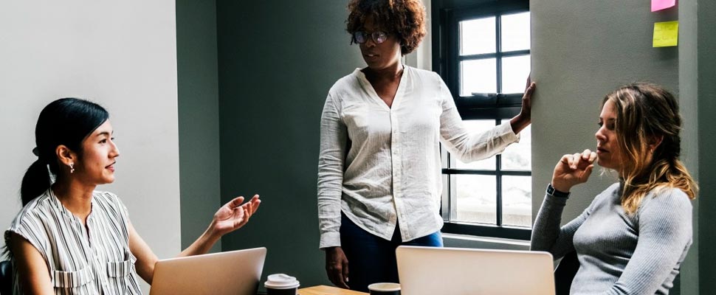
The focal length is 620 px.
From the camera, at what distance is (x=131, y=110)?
2.43 metres

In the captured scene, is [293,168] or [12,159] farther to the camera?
[293,168]

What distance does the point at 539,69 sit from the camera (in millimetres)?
2316

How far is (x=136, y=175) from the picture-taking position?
2449mm

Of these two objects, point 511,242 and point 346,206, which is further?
point 511,242

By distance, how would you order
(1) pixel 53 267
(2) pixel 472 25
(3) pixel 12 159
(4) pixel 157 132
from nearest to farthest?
(1) pixel 53 267 < (3) pixel 12 159 < (4) pixel 157 132 < (2) pixel 472 25

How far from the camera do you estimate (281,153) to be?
3.77m

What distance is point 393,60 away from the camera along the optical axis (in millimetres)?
2395

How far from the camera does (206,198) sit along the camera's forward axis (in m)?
4.17

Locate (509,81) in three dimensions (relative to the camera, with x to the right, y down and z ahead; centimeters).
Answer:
(73, -32, 302)

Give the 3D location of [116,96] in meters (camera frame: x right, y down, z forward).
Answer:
(-0.92, -0.20, 2.38)

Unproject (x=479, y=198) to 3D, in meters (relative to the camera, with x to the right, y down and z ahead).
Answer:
(0.62, 0.26, 3.17)

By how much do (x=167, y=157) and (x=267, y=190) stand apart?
4.37ft

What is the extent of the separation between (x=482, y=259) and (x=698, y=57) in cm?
106

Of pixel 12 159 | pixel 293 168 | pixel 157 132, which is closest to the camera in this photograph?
pixel 12 159

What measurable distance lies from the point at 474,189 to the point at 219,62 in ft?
6.53

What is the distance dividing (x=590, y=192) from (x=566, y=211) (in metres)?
0.12

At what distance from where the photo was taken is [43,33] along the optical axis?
2.14m

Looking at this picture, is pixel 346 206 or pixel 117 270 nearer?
pixel 117 270

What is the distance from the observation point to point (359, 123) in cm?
234

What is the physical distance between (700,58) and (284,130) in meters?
2.38

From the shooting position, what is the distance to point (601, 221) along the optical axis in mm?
1748

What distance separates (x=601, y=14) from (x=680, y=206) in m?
0.85
